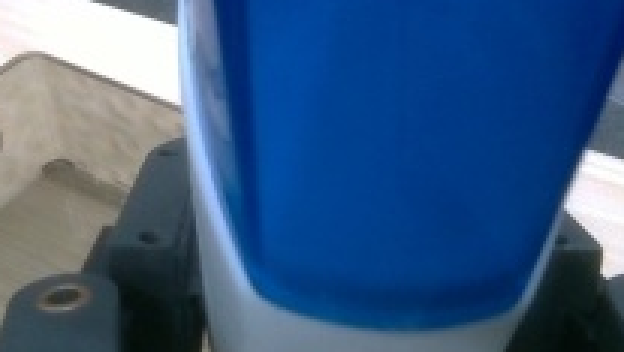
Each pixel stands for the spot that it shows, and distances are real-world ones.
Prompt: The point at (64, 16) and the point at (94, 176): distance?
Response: 19.1 centimeters

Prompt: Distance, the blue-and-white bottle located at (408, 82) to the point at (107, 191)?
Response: 34.3 centimeters

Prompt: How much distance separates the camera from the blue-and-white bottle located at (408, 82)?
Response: 4.6 centimeters

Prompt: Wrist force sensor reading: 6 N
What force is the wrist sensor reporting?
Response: 6 N

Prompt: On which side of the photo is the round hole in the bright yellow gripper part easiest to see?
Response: It is easiest to see on the left, but the gripper part is dark grey, not bright yellow.

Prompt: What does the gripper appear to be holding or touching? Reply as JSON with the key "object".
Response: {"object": "smooth blue-and-white object"}

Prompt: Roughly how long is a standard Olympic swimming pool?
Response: A standard Olympic swimming pool is 50 metres long.

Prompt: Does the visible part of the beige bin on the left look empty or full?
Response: Empty

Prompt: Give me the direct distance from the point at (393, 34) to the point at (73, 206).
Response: 34.1 centimeters

